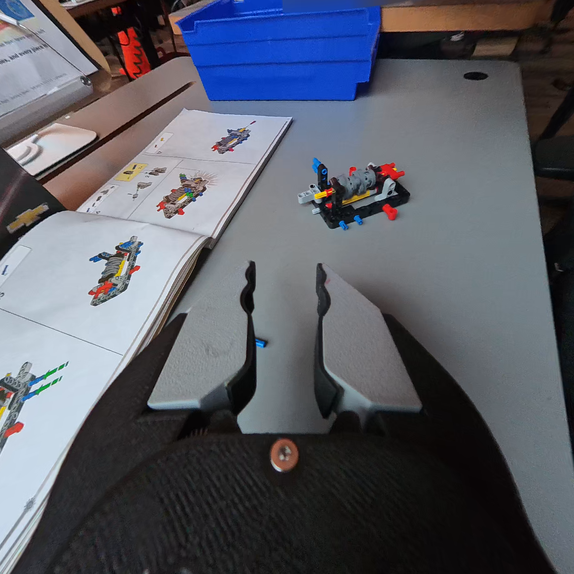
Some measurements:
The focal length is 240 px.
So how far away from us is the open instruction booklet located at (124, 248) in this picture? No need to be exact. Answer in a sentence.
It's 24 cm away.
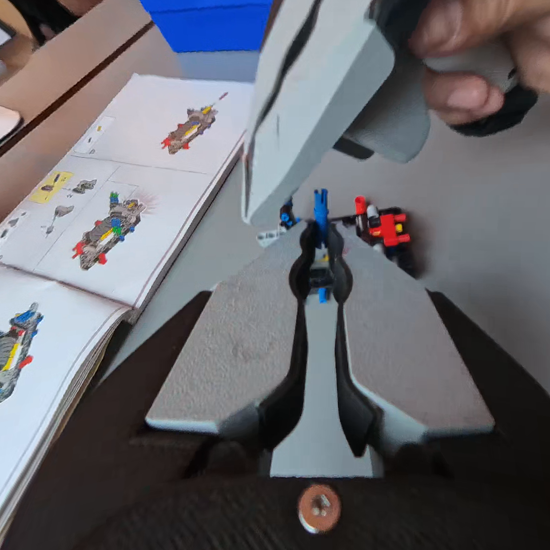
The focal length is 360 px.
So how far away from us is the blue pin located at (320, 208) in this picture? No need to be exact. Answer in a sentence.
It's 14 cm away.
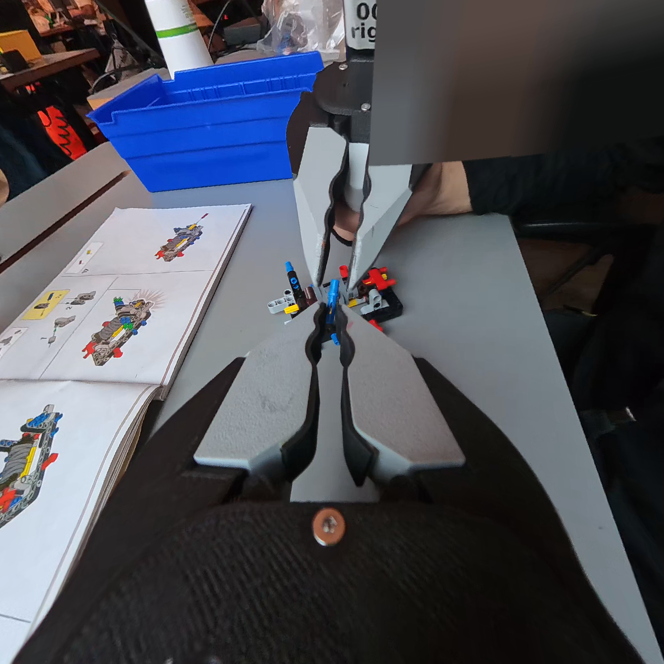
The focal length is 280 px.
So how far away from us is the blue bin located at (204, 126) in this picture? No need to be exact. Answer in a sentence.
It's 35 cm away.
